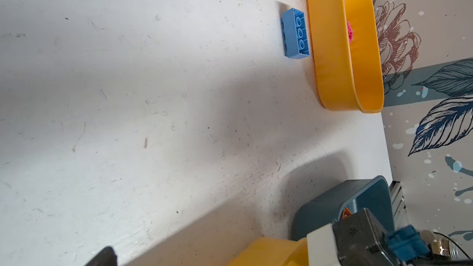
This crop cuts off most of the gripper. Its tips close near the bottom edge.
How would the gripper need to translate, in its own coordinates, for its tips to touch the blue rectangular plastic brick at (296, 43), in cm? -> Right by 9.7 cm, up by 2.0 cm, forward by 29.2 cm
